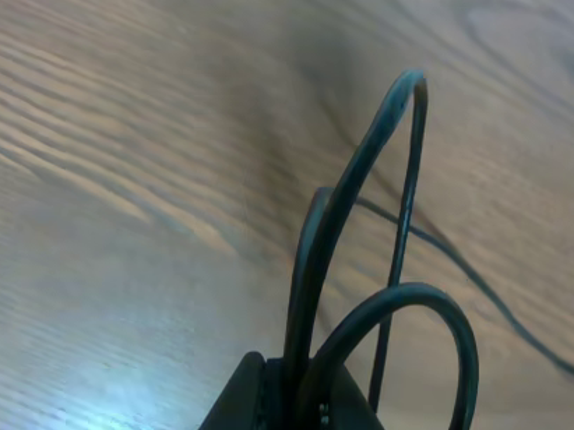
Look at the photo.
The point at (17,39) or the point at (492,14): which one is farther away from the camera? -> My answer is the point at (492,14).
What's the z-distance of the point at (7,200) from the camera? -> 28.5 centimetres from the camera.
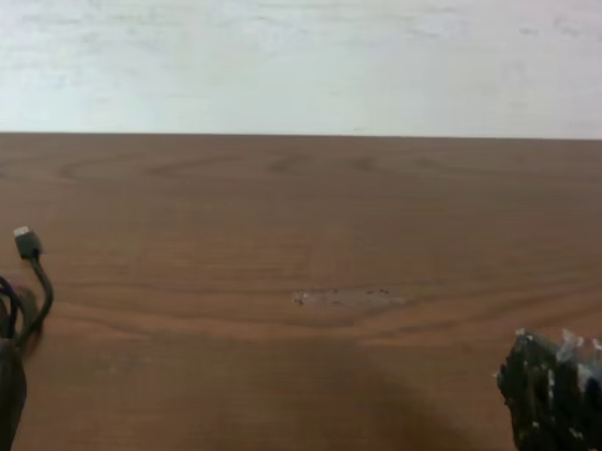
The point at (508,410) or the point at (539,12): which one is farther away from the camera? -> My answer is the point at (539,12).
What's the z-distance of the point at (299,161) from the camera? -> 55.1 centimetres from the camera.
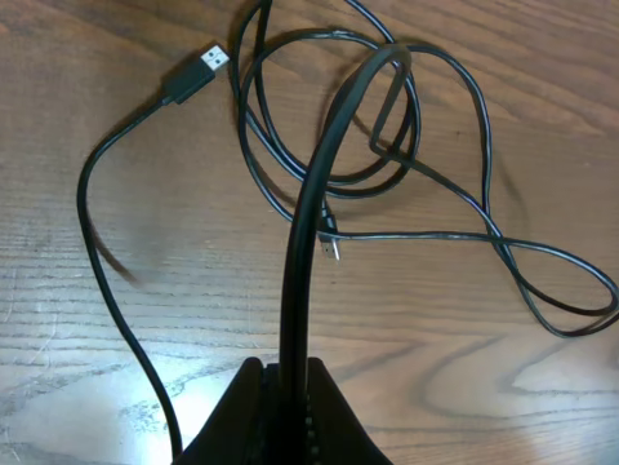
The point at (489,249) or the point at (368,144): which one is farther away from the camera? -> My answer is the point at (489,249).
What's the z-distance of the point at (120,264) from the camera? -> 23.8 centimetres from the camera.
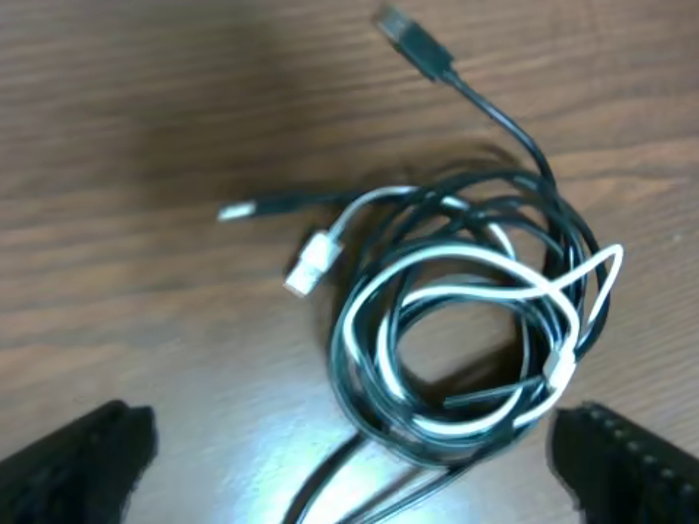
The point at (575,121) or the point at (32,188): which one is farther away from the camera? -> My answer is the point at (575,121).
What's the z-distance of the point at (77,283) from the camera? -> 19.6 centimetres from the camera.
